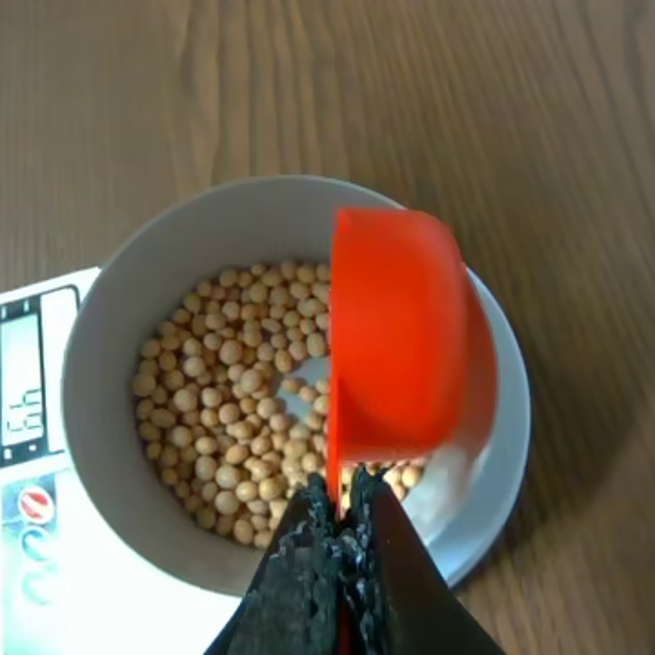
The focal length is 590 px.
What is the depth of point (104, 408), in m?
0.175
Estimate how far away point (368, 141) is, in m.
0.283
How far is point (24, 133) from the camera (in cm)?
29.6
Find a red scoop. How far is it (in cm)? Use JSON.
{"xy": [406, 337], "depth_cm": 12.2}
